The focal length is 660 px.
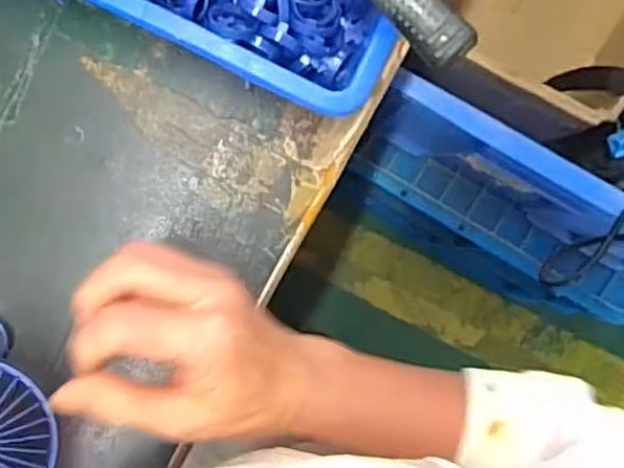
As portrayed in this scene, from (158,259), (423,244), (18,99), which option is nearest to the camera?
(158,259)

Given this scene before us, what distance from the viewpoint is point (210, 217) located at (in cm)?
40.9

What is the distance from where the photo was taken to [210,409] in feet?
0.99

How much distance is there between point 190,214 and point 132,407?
0.15 m

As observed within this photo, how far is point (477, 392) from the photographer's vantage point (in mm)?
372

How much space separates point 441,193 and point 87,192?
1.606ft

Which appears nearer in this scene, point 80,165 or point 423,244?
point 80,165

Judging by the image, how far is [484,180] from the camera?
2.620 ft

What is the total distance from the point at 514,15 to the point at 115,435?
2.107ft

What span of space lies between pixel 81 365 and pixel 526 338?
3.103ft

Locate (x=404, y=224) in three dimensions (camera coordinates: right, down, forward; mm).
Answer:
(136, -13, 1070)

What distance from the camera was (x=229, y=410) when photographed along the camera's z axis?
1.006 feet

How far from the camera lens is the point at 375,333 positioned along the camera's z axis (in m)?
1.10

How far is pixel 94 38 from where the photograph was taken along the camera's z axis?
39.9cm

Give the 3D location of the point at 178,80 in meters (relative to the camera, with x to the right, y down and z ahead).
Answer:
(-0.083, -0.094, 0.404)

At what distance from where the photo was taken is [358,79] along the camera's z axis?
35.5cm

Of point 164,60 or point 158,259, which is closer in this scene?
point 158,259

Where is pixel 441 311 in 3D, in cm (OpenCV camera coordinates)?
(19.9, 12.6, 111.1)

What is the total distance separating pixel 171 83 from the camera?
404 millimetres

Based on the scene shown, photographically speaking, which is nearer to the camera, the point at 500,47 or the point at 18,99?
the point at 18,99

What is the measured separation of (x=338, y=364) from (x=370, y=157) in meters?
0.48

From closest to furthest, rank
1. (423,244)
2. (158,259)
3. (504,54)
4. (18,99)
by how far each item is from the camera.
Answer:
(158,259) < (18,99) < (504,54) < (423,244)

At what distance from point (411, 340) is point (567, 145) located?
0.47 meters
